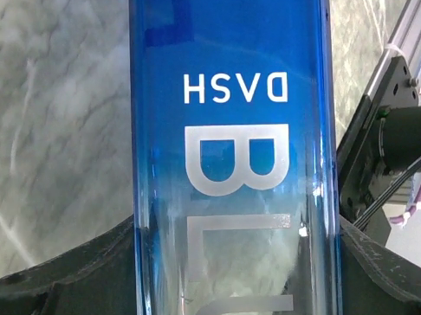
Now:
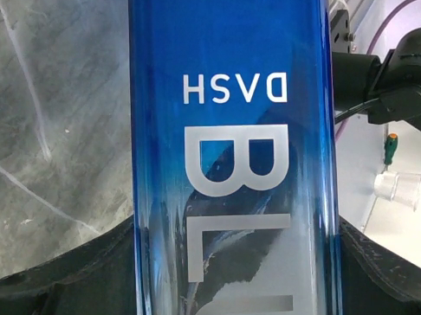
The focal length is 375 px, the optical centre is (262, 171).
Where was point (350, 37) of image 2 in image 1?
[412, 83]
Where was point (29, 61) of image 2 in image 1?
[38, 252]
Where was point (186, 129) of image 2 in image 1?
moved
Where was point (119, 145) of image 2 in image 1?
hidden
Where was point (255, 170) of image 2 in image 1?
moved
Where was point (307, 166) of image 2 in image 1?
moved
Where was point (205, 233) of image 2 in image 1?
moved
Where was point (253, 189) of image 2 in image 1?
moved
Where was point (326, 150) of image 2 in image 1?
moved
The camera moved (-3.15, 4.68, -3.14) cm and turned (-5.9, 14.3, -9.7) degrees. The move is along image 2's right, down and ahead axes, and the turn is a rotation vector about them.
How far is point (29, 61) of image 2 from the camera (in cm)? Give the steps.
In image 1: (38, 252)
Lens distortion: small
Without the rotation = (38, 252) rotated by (5.9, -14.3, 9.7) degrees = (-120, 170)
Disparity in x = -120 - 29 = -149 px
Pixels from centre = -120 - 262 = -382 px
Depth = (focal length × move right - pixels from centre × move ahead) / disparity = (375 × (-3.15) - (-382) × (-3.14)) / (-149) = (-1181.25 - 1199.48) / (-149) = -2380.73 / (-149) = 16.0 cm
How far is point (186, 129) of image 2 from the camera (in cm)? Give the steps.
In image 1: it moved, so can't triangulate
Estimated depth ≈ 10.4 cm
